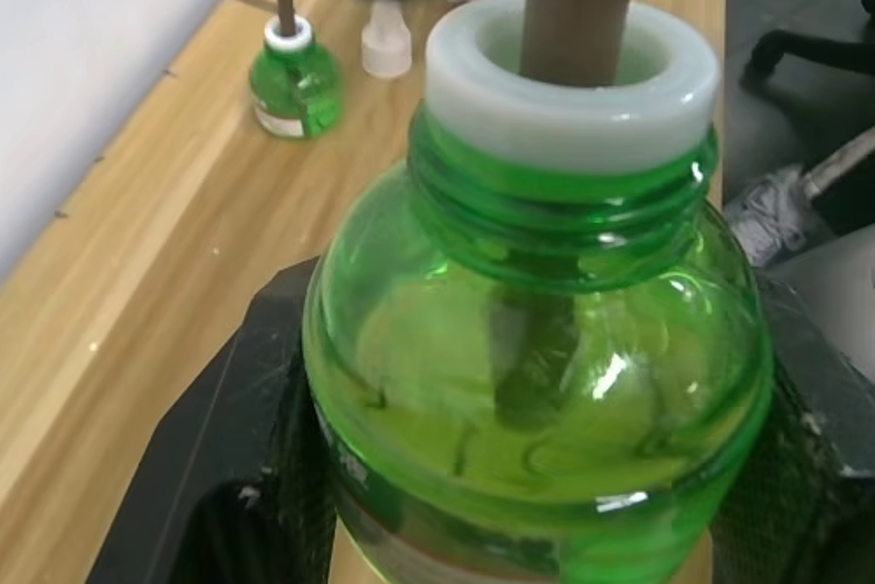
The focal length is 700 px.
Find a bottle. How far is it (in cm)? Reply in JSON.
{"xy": [293, 79], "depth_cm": 33.0}
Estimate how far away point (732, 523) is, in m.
0.072
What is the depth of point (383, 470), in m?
0.061
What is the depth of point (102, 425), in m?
0.248
